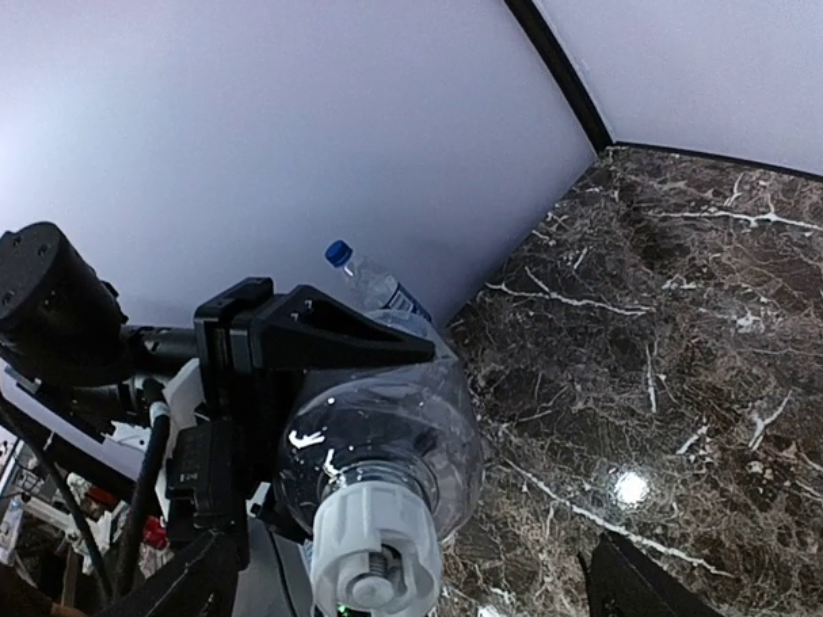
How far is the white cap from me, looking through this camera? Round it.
4 in

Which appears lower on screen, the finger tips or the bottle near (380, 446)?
the finger tips

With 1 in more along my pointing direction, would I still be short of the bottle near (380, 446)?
yes

